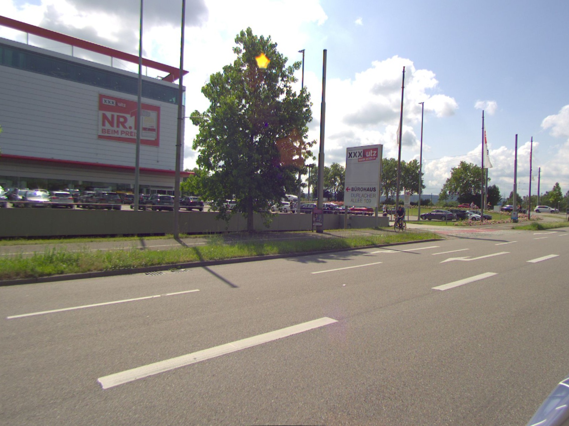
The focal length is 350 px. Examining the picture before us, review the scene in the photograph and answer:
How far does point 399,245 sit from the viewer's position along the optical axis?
15411 mm

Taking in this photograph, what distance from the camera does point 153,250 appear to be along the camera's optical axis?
33.4ft

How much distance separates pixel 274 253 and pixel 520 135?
133 feet

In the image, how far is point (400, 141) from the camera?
25.4m

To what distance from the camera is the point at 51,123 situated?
6116 centimetres

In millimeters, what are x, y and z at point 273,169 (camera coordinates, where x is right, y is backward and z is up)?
(-486, -15944, 1884)

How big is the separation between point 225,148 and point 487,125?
104 feet

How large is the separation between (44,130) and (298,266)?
221 ft

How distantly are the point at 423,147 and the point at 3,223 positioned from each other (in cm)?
3867

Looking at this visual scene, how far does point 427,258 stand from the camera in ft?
36.9

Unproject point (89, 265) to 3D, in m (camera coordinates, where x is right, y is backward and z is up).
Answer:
(-4.58, -8.32, -1.19)

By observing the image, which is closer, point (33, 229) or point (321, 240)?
point (321, 240)

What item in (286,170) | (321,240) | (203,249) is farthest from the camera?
(286,170)

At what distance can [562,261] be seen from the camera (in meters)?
10.5

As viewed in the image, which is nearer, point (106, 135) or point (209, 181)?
point (209, 181)

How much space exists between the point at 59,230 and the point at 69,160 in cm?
4808

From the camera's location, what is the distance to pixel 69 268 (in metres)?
8.09

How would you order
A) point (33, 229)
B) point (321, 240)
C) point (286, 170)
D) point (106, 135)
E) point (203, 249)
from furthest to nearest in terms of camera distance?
point (106, 135) → point (33, 229) → point (286, 170) → point (321, 240) → point (203, 249)

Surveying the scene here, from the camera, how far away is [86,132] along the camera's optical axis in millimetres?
64670

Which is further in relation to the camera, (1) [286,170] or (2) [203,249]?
(1) [286,170]

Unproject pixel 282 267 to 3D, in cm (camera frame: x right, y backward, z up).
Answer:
(-5, -957, -141)

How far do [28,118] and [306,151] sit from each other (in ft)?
197

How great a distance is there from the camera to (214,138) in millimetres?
17379
